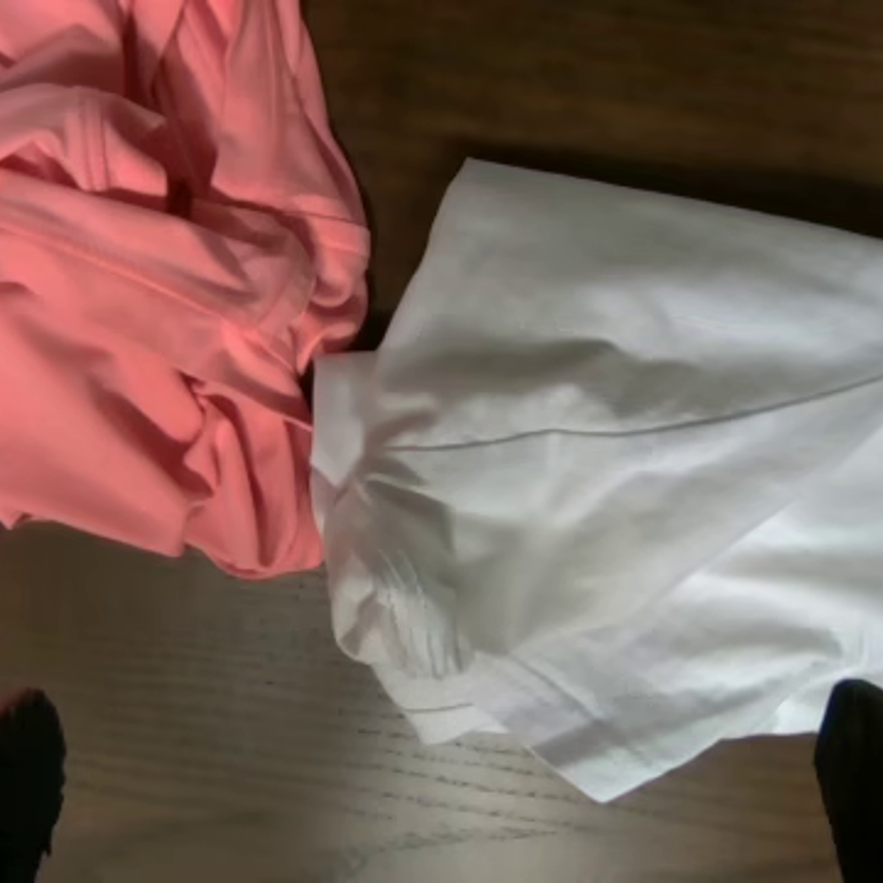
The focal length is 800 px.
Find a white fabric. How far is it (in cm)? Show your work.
Pixel: (746, 454)
Endpoints: (757, 214), (757, 732)
Size in pixels = 732 − 214 = 518 px
Actual size ≈ 15.7 cm
Depth = focal length × actual size ÷ size in pixels = 800 × 15.7 ÷ 518 = 24.2 cm
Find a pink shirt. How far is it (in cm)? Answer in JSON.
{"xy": [1, 332], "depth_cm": 21.4}
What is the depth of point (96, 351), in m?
0.218
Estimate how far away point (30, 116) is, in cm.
19.2
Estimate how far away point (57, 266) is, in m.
0.203
